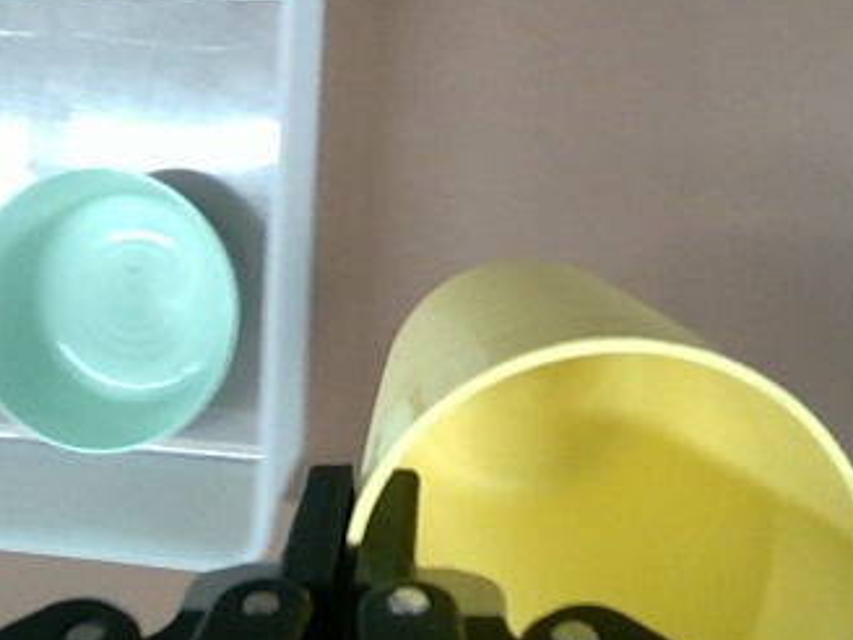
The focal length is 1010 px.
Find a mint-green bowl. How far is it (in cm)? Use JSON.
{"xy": [97, 297], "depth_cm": 46.4}
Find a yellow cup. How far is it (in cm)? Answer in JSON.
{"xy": [602, 459], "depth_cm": 21.5}
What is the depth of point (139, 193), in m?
0.458
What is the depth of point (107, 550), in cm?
36.5
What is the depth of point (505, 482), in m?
0.219
